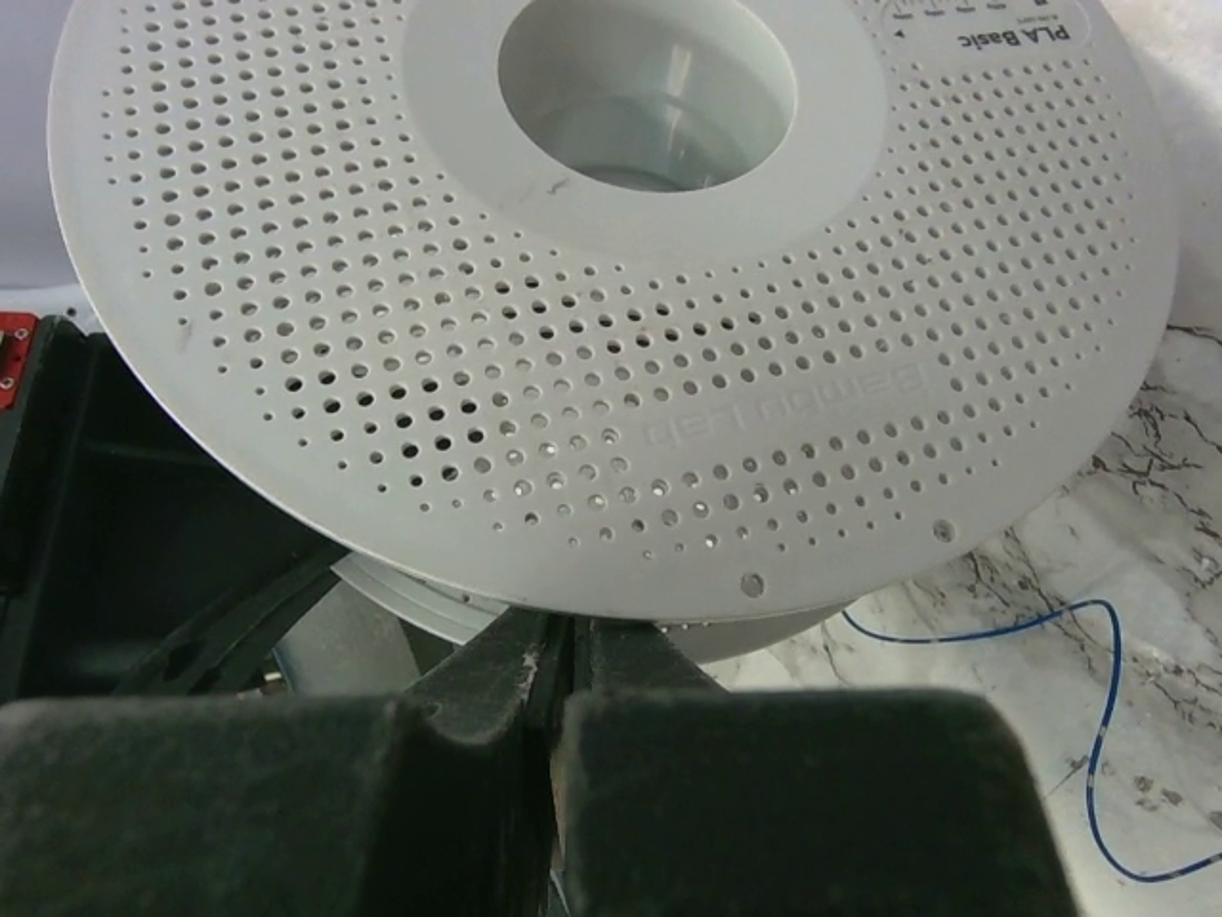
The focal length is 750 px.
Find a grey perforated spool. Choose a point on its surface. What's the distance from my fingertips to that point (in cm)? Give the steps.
Where the fingertips would meet: at (587, 562), depth ≈ 14.9 cm
Grey perforated spool: at (545, 386), depth ≈ 10.6 cm
Forward = object depth - fingertip depth = 10.6 - 14.9 = -4.3 cm
Right of the fingertips ≈ -0.4 cm
Down from the fingertips ≈ -3.0 cm
Straight-line distance = √(forward² + right² + down²) = √((-4.3)² + (-0.4)² + (-3.0)²) = 5.3 cm
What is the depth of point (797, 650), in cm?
30.5
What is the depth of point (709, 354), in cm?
11.5
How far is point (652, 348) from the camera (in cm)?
11.3
